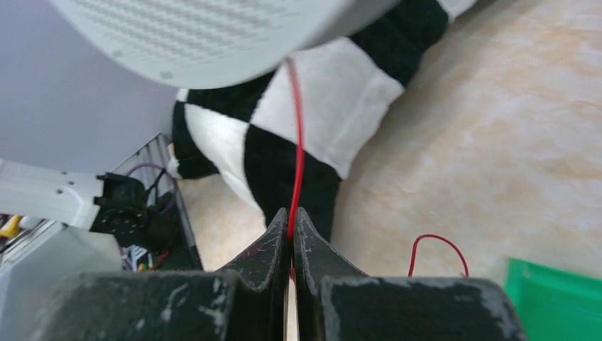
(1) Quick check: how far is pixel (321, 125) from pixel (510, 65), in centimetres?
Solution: 30.1 centimetres
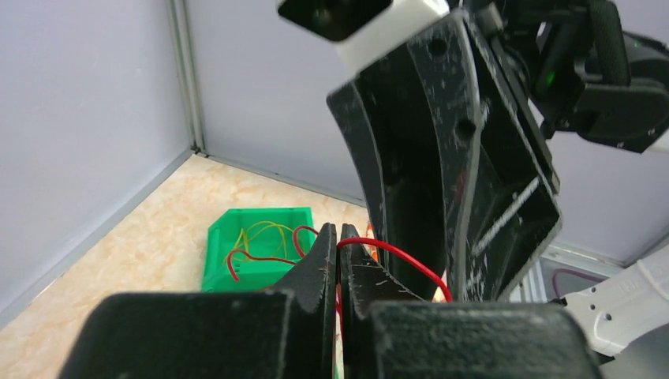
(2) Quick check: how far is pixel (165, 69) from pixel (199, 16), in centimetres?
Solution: 12.8 centimetres
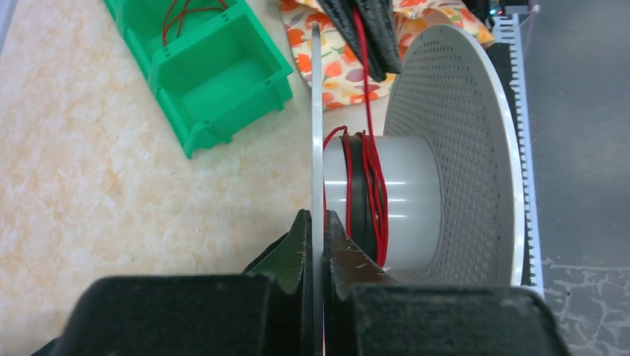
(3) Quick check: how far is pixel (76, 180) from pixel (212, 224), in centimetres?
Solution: 22.8 centimetres
